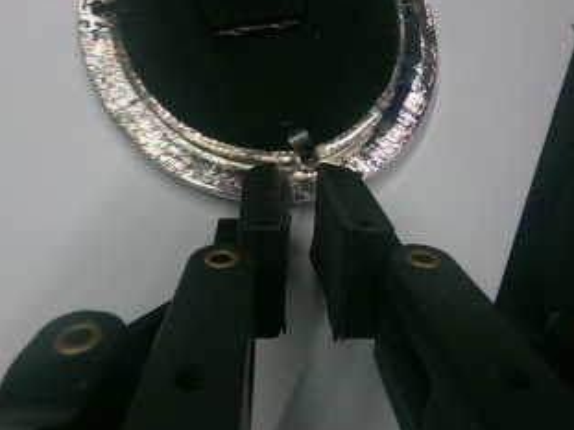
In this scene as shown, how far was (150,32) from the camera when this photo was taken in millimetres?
138

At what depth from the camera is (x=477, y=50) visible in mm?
148

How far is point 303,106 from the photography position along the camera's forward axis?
0.423ft

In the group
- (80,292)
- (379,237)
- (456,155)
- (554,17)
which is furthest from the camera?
(554,17)

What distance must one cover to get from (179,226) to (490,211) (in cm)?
9.1

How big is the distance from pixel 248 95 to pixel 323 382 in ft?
0.290

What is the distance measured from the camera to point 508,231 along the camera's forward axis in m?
0.118

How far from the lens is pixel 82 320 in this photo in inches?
2.36

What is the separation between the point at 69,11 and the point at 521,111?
17.0 cm

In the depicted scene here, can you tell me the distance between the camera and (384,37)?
14.0cm

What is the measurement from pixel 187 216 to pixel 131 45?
6.7 centimetres

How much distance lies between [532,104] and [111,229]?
14.3 centimetres

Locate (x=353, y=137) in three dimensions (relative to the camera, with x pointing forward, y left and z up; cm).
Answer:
(12.9, -2.1, 2.5)

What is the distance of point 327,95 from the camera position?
133 mm

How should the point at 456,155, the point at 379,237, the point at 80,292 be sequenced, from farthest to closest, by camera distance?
the point at 456,155, the point at 80,292, the point at 379,237

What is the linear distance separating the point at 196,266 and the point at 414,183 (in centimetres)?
7.8

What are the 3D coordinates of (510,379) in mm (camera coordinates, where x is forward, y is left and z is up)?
(53, -29, -21)

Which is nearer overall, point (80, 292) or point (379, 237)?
point (379, 237)

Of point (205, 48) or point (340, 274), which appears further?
point (205, 48)

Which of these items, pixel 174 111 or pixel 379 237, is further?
pixel 174 111

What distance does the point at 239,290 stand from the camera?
6.5cm

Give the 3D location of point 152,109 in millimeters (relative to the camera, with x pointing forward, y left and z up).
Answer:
(129, 44, 34)

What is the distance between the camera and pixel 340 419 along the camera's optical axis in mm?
99
